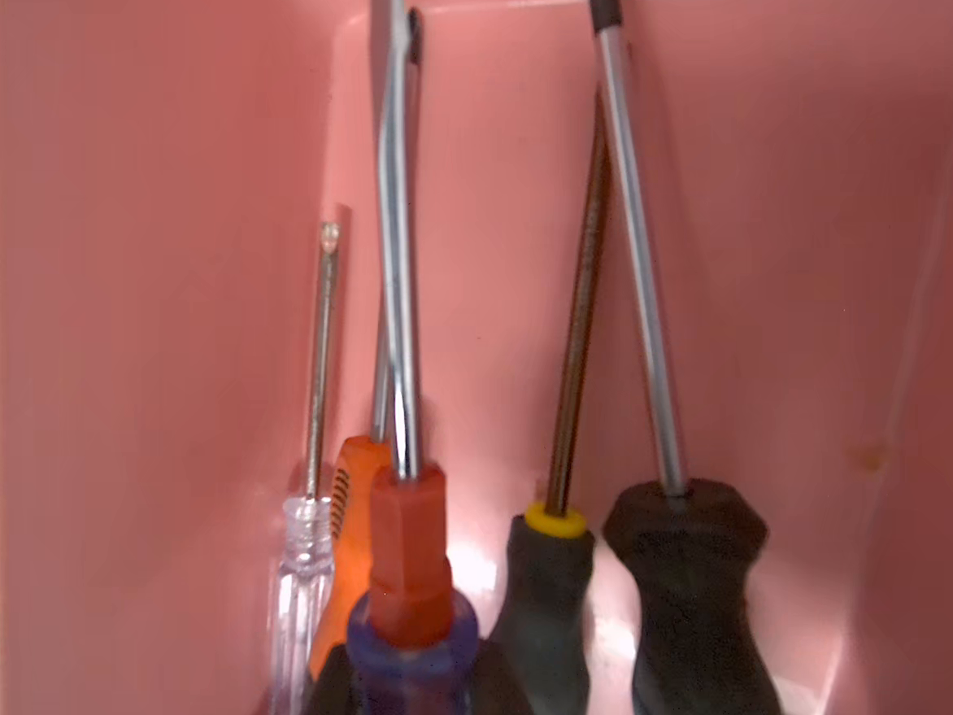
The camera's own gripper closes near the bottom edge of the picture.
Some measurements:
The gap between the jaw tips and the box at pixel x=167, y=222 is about 9 cm.
